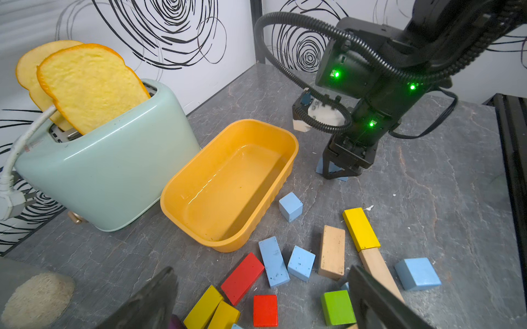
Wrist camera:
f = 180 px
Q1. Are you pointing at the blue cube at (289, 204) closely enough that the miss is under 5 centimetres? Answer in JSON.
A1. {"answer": false}

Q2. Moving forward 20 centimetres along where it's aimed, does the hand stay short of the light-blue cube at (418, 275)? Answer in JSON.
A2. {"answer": false}

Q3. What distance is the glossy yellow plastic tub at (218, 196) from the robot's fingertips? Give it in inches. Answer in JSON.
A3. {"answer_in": 10.9}

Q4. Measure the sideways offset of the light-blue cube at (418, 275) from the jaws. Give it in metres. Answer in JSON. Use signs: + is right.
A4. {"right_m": 0.195}

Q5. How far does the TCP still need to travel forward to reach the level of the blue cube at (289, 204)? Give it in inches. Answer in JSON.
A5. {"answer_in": 7.2}

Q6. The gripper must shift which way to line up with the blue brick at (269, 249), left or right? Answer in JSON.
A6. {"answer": "right"}

